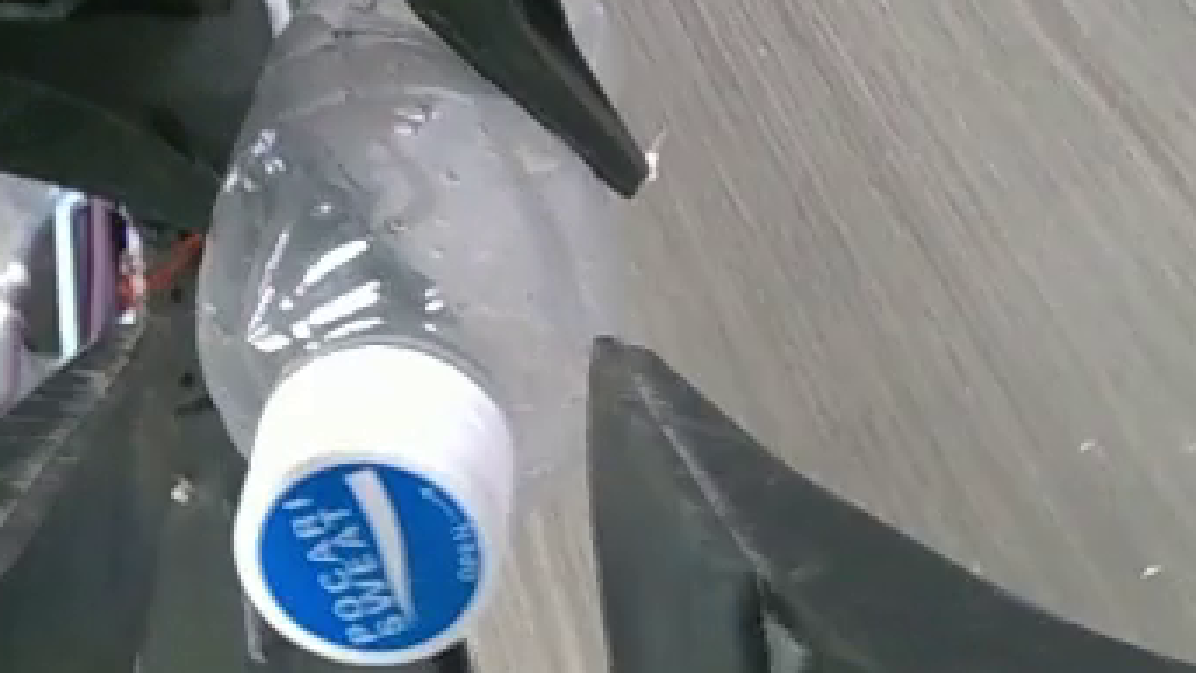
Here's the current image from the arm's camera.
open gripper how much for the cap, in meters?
0.028

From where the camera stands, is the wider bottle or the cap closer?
cap

